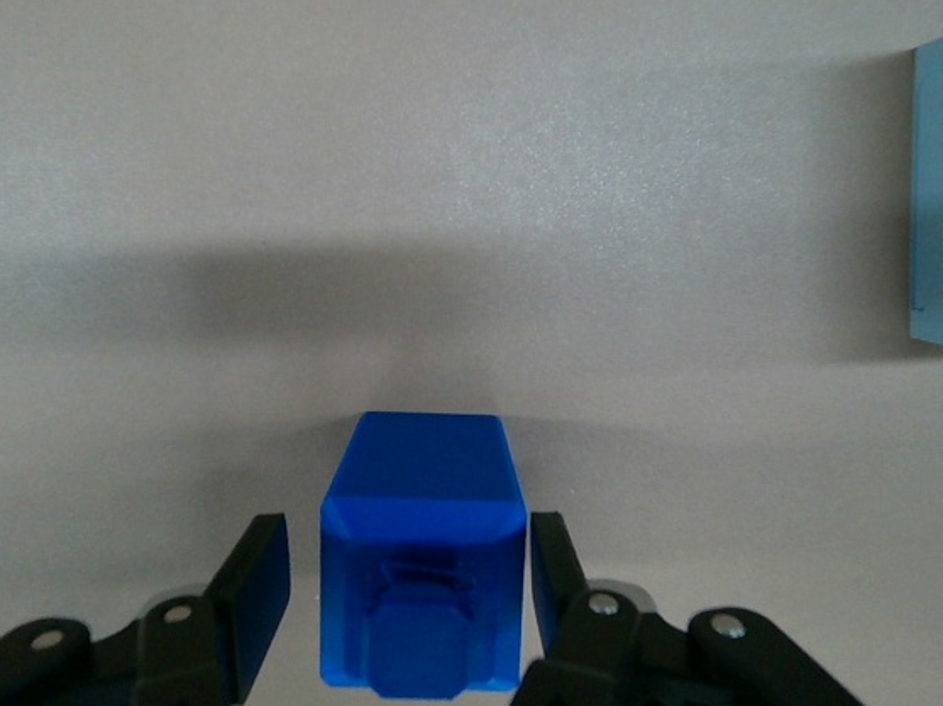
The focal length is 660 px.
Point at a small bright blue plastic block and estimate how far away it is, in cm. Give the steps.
Pixel: (422, 517)
Edge pixels: (320, 556), (523, 556)
Size in the image = 523 - 320 = 203 px
Physical size ~ 4.4 cm
Distance from the camera = focal length * physical size / size in the image = 660 * 4.4 / 203 = 14.3 cm
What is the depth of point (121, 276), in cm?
20.1
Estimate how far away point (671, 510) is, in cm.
20.8
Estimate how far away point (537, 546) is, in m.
0.13
